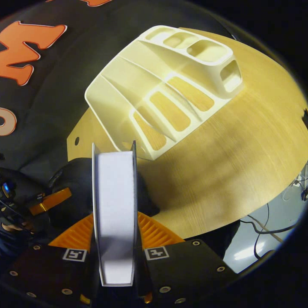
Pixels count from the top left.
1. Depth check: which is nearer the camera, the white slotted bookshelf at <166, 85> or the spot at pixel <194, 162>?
The spot at pixel <194, 162>
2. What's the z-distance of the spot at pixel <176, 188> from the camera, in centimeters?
31.5 centimeters
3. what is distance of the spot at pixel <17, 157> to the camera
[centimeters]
63.8 centimeters
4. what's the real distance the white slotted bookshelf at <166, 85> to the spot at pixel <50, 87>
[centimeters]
48.8 centimeters
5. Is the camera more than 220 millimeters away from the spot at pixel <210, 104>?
Yes
